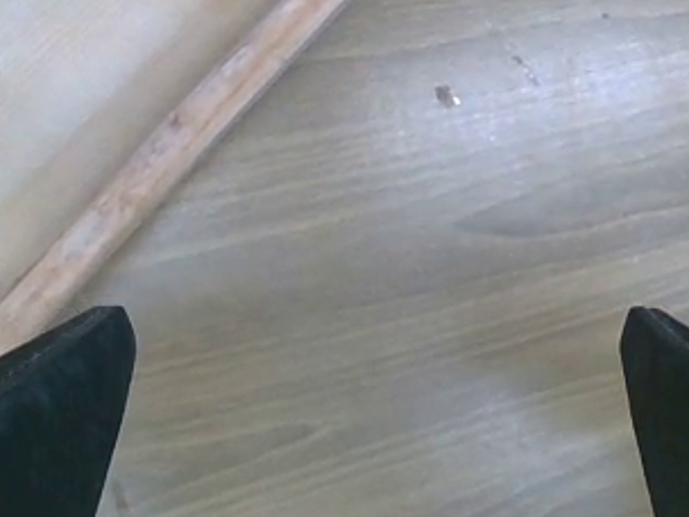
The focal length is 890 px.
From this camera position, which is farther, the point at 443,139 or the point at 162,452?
the point at 443,139

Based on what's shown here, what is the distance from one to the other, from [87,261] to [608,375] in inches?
9.14

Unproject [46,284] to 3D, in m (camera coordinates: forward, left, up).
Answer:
(0.299, 0.097, -0.008)

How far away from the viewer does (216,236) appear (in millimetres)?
362

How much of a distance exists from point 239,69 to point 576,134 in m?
0.17

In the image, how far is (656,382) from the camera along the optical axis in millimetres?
130

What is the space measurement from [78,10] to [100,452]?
0.818 feet

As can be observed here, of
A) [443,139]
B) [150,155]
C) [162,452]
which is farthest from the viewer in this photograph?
[443,139]

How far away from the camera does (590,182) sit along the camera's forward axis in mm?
396

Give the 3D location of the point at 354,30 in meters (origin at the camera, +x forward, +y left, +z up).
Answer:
(0.374, -0.005, 0.097)

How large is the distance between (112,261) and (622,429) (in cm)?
23.4

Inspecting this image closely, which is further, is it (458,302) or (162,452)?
(458,302)

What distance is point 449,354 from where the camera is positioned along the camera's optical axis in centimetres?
38.2

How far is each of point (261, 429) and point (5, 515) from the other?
26.0cm

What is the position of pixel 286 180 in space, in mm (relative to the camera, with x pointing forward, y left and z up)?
(368, 23, 32)

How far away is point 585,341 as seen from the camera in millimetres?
395

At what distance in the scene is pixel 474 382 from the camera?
15.13 inches

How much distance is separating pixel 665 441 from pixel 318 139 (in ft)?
0.86

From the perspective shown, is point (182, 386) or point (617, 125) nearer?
point (182, 386)

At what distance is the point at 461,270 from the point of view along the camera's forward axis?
383mm

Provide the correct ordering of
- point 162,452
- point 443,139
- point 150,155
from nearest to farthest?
point 150,155, point 162,452, point 443,139

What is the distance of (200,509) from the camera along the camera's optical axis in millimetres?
361

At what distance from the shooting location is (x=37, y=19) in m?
0.34
